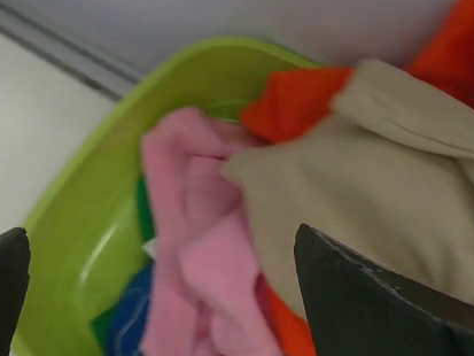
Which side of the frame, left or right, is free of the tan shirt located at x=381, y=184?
left

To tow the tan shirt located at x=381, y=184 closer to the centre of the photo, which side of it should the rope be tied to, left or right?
left

